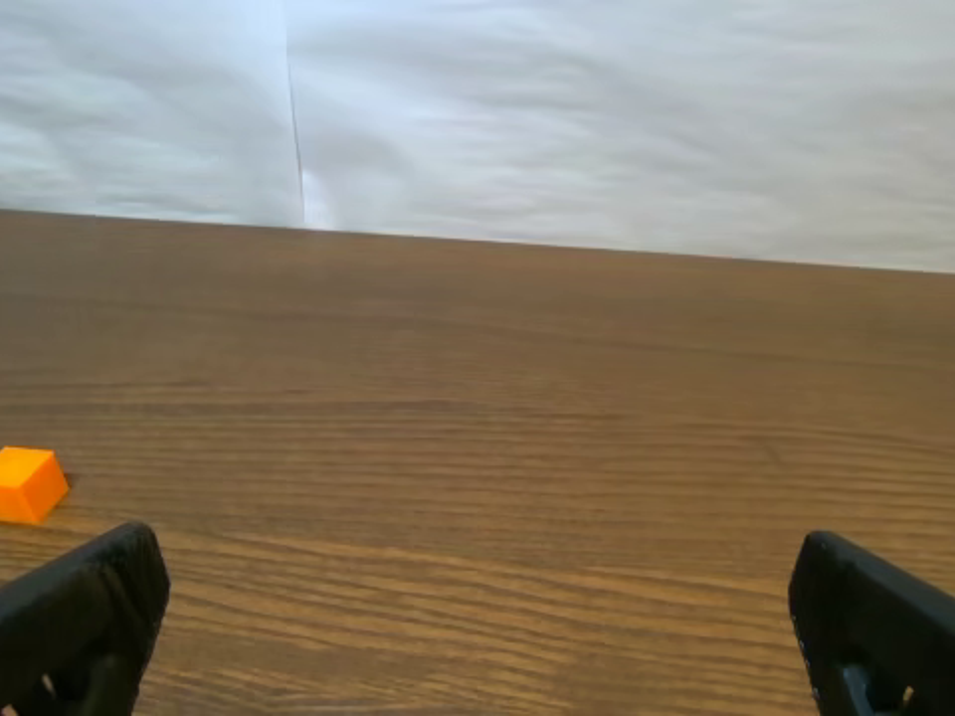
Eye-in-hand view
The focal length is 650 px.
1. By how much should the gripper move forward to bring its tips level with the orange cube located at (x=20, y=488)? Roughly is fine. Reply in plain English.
Along the gripper's pointing direction, the orange cube located at (x=20, y=488) lies ahead of the fingertips by 167 mm.
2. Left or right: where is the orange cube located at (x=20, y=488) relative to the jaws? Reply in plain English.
Relative to the end effector, the orange cube located at (x=20, y=488) falls on the left.
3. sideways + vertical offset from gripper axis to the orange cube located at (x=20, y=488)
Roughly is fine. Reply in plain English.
To center the orange cube located at (x=20, y=488) on the tool axis, the gripper moves 220 mm left and 124 mm down.
